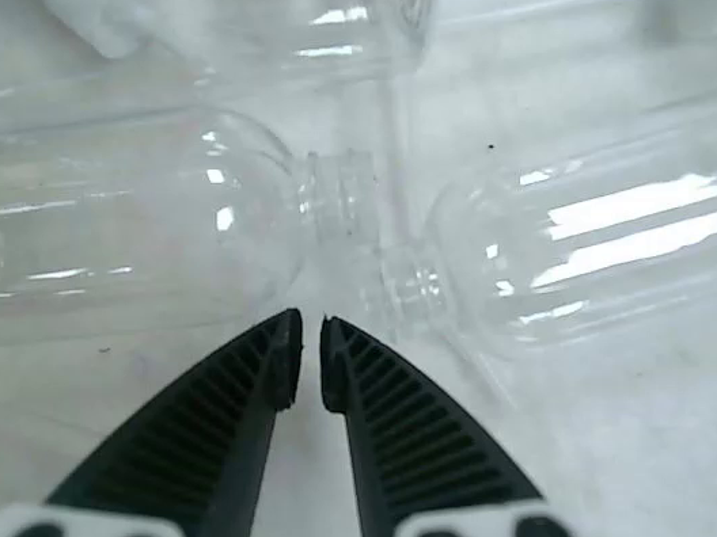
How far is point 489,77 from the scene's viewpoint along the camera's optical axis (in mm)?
142

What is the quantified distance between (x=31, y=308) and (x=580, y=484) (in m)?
0.132

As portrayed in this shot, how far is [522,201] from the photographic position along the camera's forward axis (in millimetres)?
143

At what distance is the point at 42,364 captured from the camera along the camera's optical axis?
14.0 centimetres

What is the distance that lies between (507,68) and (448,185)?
0.030 metres

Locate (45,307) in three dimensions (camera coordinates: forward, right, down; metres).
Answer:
(0.140, -0.072, 0.009)

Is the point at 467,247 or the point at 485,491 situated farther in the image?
the point at 467,247

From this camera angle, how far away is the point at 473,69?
0.142 m

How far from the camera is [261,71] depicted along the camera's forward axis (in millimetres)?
143

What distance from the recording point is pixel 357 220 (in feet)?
0.461

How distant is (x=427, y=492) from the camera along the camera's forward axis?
0.292 feet

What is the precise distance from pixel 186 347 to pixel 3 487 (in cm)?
5.2

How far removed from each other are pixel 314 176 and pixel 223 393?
0.057 meters

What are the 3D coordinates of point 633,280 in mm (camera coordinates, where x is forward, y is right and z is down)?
(142, 63, 3)

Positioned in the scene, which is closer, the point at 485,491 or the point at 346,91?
the point at 485,491

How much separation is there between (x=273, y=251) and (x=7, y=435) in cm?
7.5

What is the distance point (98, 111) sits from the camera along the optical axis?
0.468 feet

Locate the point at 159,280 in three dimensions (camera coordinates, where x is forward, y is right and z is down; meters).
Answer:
(0.140, -0.046, 0.003)

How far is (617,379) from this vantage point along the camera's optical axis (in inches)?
5.66

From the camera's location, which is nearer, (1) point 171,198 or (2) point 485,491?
(2) point 485,491

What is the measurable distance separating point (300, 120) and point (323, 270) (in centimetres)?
3.5
